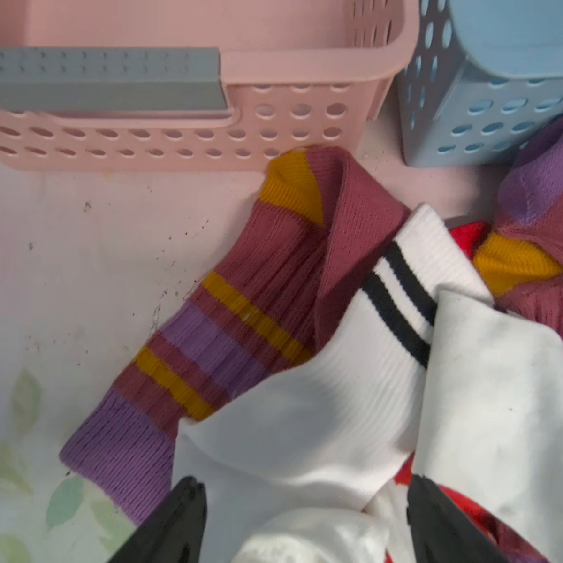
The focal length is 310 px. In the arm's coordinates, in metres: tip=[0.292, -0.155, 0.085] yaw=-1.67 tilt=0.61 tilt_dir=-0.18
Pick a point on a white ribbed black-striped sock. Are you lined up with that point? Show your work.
White ribbed black-striped sock: at (353, 390)
Spot straight below the gripper: (302, 434)
Gap right in the image ≈ 0.024 m
Gap up in the image ≈ 0.018 m
Image right, in the arm's axes = (cos(yaw), sin(yaw)) = (cos(-1.67), sin(-1.67)) = (-0.099, -0.995)
Image up, in the arm's axes = (-sin(yaw), cos(yaw)) = (0.995, -0.099)
Move = gap right × image right + gap up × image up = 0.024 × (-0.099, -0.995) + 0.018 × (0.995, -0.099) = (0.016, -0.026) m
New position = tip + move = (0.292, -0.155) + (0.016, -0.026) = (0.308, -0.181) m
Length of the move = √(0.016² + (-0.026)²) = 0.031 m
Lined up (within 0.02 m)? 0.031 ≥ 0.02, so no
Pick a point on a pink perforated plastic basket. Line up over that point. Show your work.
Pink perforated plastic basket: at (307, 123)
Spot straight below the gripper: (302, 434)
Gap right in the image ≈ 0.002 m
Gap up in the image ≈ 0.126 m
Image right, in the arm's axes = (cos(yaw), sin(yaw)) = (cos(-1.67), sin(-1.67)) = (-0.099, -0.995)
Image up, in the arm's axes = (-sin(yaw), cos(yaw)) = (0.995, -0.099)
Move = gap right × image right + gap up × image up = 0.002 × (-0.099, -0.995) + 0.126 × (0.995, -0.099) = (0.125, -0.014) m
New position = tip + move = (0.292, -0.155) + (0.125, -0.014) = (0.417, -0.169) m
Length of the move = √(0.125² + (-0.014)²) = 0.126 m
Lined up before moving (within 0.02 m)? 0.126 ≥ 0.02, so no
